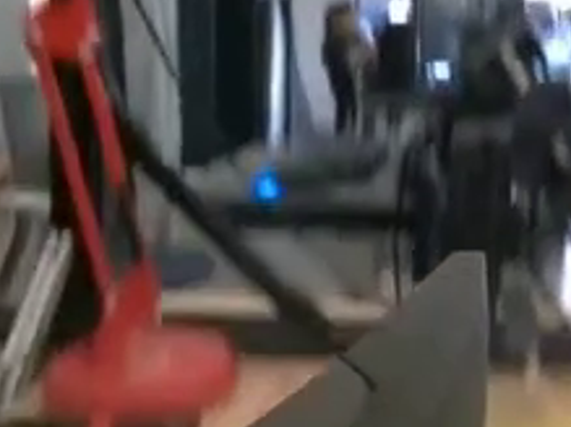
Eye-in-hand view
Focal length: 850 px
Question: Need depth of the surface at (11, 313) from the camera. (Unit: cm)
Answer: 86.8 centimeters

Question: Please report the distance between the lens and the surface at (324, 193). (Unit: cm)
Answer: 128.5 centimeters

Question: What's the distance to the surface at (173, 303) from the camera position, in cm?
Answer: 92.0 centimeters

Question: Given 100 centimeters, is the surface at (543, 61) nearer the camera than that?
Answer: yes

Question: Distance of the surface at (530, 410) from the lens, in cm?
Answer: 66.2 centimeters

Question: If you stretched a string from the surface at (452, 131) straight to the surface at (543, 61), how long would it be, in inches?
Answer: 4.6 inches

